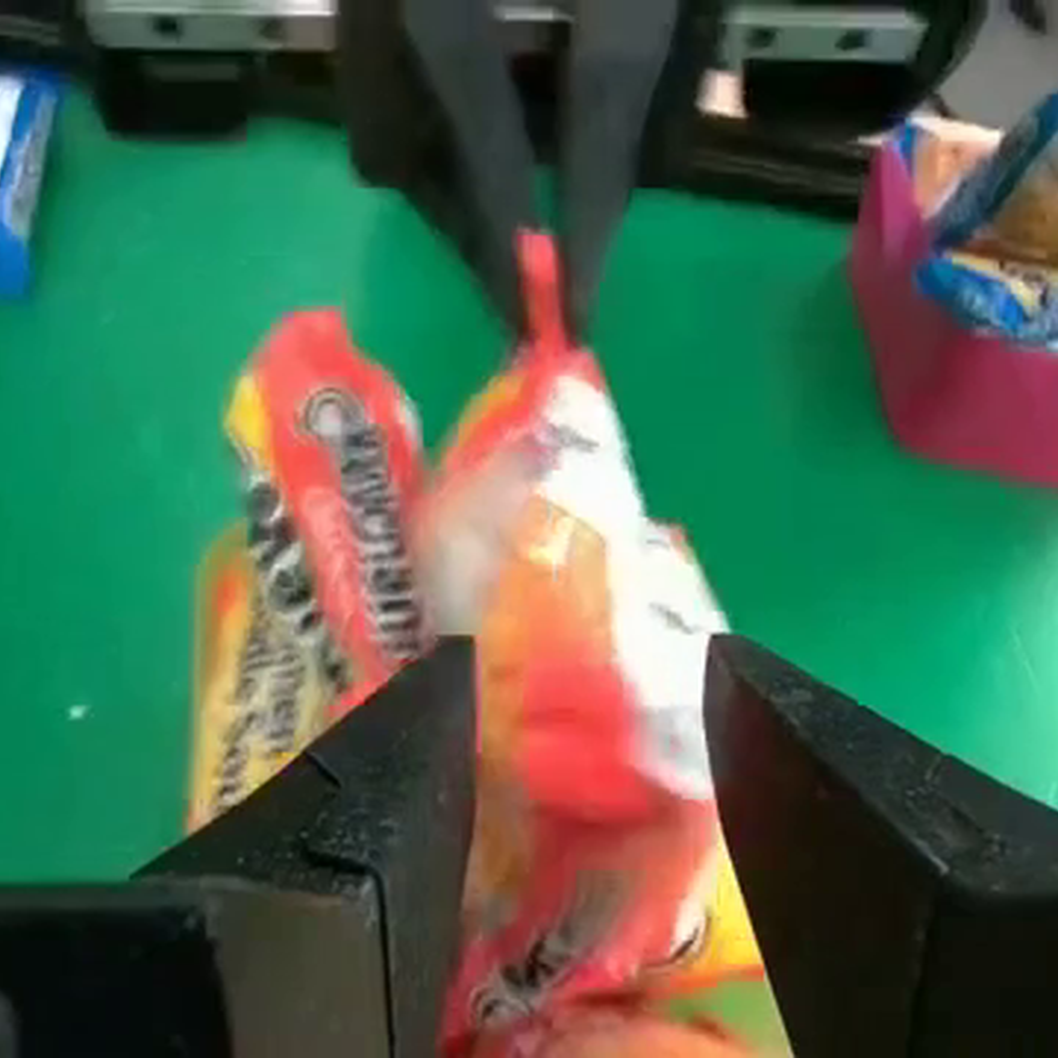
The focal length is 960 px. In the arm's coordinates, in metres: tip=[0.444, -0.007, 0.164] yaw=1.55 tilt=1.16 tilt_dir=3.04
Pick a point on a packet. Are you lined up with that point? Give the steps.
Packet: at (559, 515)
Where the gripper would land if it went straight down: (616, 683)
Gap right in the image ~ -0.008 m
Gap up in the image ~ 0.019 m
Image right, in the arm's axes = (cos(yaw), sin(yaw)) = (cos(1.55), sin(1.55)) = (0.021, 1.000)
Image up, in the arm's axes = (-sin(yaw), cos(yaw)) = (-1.000, 0.021)
Move = gap right * image right + gap up * image up = -0.008 * (0.021, 1.000) + 0.019 * (-1.000, 0.021) = (-0.019, -0.008) m
Goal = tip + move = (0.444, -0.007) + (-0.019, -0.008) = (0.425, -0.015) m
Length of the move = sqrt((-0.019)**2 + (-0.008)**2) = 0.021 m
Lined up (within 0.02 m)? 0.021 >= 0.02, so no
